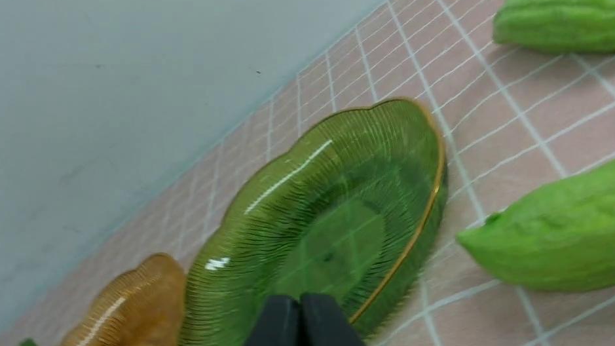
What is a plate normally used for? Holding or serving food
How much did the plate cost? Can't tell from the photo
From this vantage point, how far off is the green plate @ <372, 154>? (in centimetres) 48.0 cm
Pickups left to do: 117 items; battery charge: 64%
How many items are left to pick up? 117 items
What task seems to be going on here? The gripper seems to be reaching toward dishes and other items on a tiled surface.
